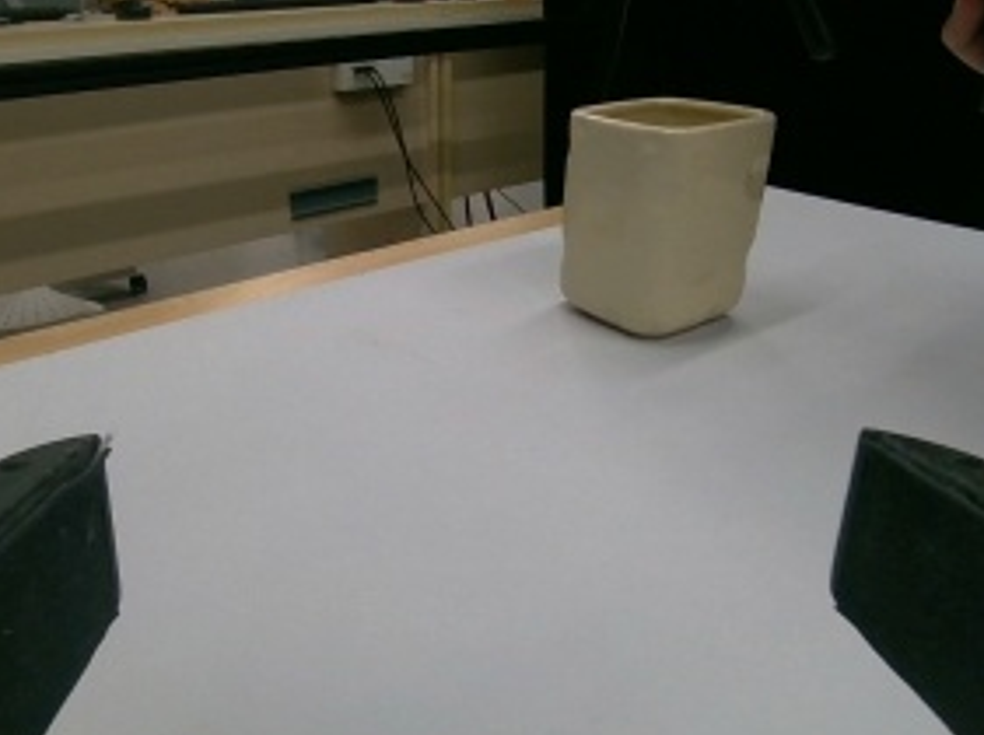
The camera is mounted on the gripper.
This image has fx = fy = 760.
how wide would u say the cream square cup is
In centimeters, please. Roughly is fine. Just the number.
10
